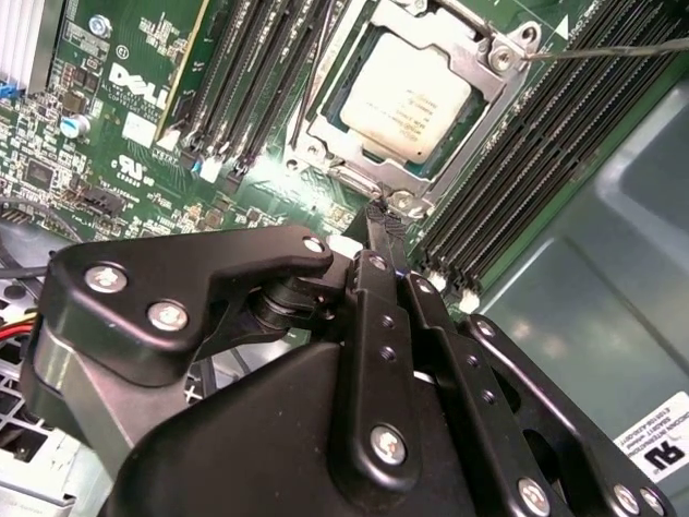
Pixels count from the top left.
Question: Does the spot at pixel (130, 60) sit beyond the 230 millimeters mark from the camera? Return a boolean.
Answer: False

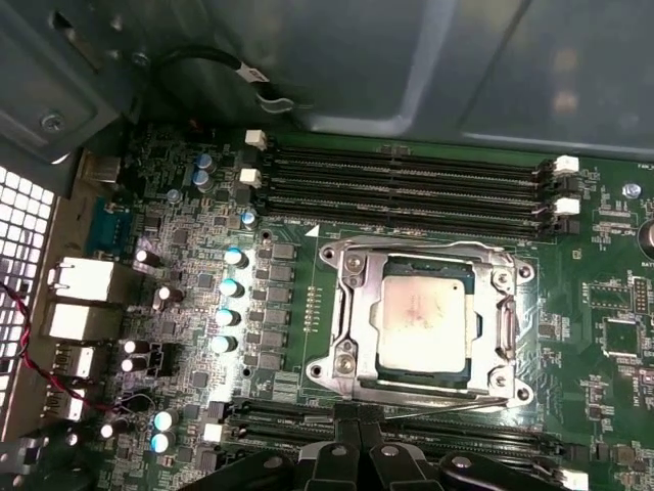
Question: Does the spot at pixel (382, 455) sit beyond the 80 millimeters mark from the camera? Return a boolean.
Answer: True

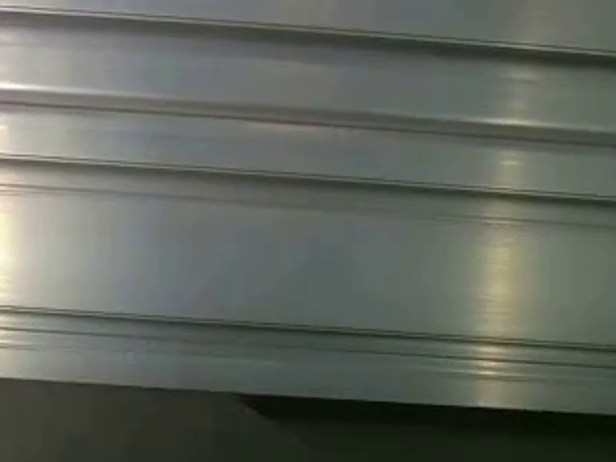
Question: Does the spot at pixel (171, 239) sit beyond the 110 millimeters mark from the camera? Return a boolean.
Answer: True

